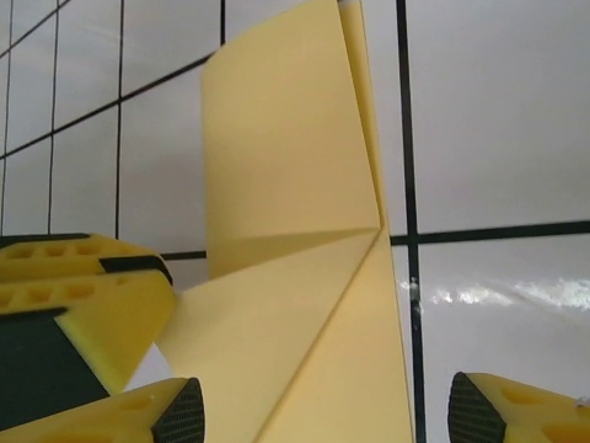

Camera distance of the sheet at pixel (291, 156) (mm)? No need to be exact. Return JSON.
{"estimate_mm": 206}
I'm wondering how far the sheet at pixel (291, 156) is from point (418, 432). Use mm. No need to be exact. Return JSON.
{"estimate_mm": 116}
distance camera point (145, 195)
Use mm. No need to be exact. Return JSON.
{"estimate_mm": 280}
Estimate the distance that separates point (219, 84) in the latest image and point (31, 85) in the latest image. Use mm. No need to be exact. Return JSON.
{"estimate_mm": 252}
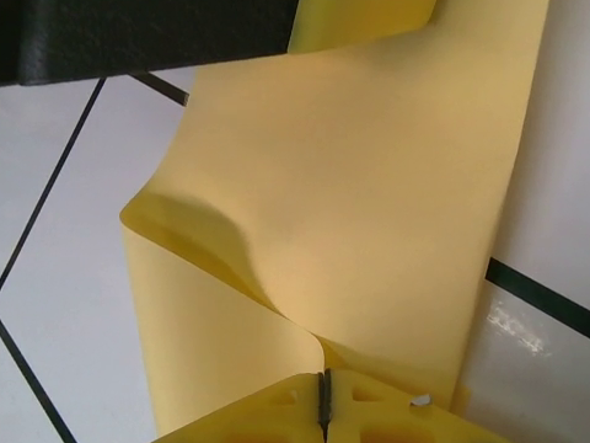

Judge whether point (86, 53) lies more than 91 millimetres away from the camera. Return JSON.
{"estimate": false}
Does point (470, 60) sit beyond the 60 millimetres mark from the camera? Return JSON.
{"estimate": true}
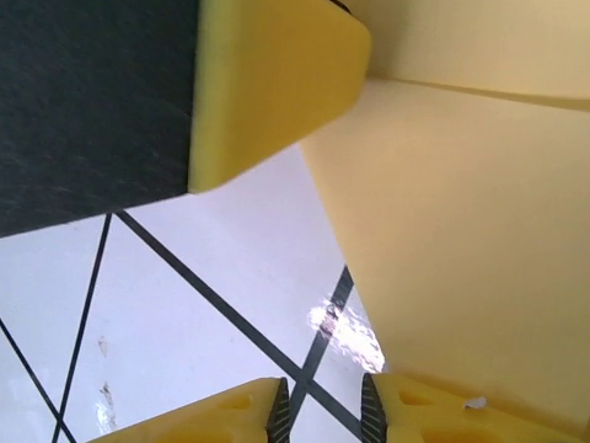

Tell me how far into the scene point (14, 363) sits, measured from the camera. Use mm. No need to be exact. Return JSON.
{"estimate_mm": 237}
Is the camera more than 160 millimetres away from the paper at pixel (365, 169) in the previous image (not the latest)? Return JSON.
{"estimate": false}
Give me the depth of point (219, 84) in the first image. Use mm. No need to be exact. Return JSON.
{"estimate_mm": 242}
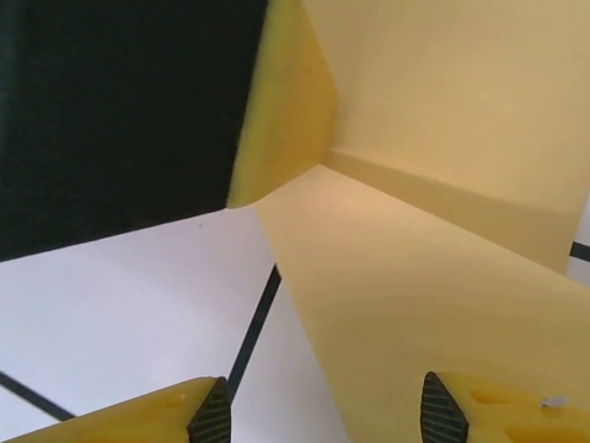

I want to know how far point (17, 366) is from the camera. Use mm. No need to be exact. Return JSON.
{"estimate_mm": 161}
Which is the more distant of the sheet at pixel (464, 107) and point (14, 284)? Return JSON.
{"estimate": "point (14, 284)"}
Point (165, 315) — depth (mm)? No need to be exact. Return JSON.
{"estimate_mm": 151}
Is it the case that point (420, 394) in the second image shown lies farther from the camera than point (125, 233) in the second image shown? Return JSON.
{"estimate": false}
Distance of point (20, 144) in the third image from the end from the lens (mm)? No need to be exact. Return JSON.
{"estimate_mm": 191}
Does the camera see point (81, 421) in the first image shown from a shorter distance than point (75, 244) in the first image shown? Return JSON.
{"estimate": true}
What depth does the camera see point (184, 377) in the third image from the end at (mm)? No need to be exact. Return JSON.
{"estimate_mm": 117}
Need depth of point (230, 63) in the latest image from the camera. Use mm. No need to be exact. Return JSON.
{"estimate_mm": 68}
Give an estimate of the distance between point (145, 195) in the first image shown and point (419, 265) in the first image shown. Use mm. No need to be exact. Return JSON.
{"estimate_mm": 176}
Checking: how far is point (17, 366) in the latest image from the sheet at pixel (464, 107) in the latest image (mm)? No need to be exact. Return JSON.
{"estimate_mm": 163}
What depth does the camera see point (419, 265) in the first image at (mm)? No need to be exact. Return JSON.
{"estimate_mm": 163}
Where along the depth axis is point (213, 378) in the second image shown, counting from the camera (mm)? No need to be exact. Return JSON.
{"estimate_mm": 113}
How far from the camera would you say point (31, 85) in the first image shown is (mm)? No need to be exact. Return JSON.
{"estimate_mm": 411}
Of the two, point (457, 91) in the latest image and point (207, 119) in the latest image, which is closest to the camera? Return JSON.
{"estimate": "point (207, 119) in the latest image"}
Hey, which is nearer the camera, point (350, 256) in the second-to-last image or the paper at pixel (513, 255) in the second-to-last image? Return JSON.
{"estimate": "paper at pixel (513, 255) in the second-to-last image"}
